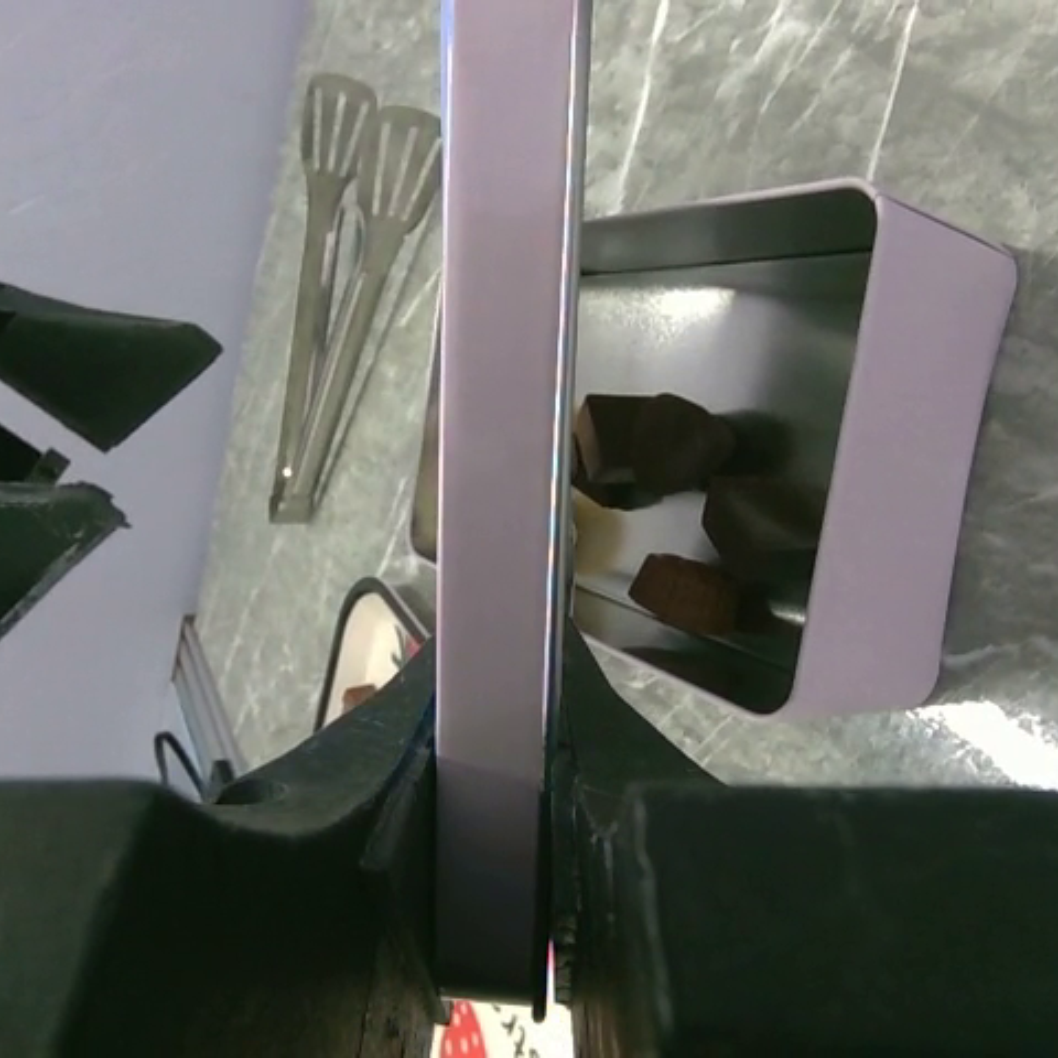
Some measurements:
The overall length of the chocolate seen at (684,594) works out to 1.2 inches.
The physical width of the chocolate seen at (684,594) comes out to 0.8 inches.
